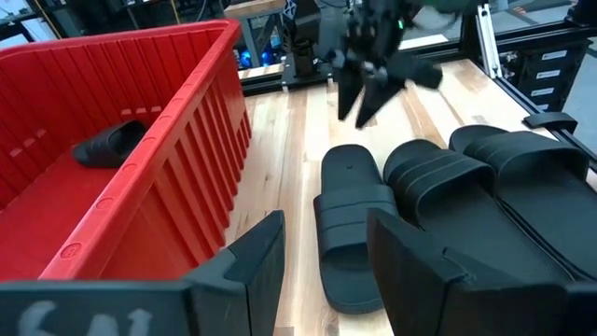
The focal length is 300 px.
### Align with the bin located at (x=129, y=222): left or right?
left

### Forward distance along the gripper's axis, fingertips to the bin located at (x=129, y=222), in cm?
approximately 6.0 centimeters

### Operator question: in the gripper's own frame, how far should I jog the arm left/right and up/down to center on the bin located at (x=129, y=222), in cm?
left 11.2 centimeters / down 3.4 centimeters

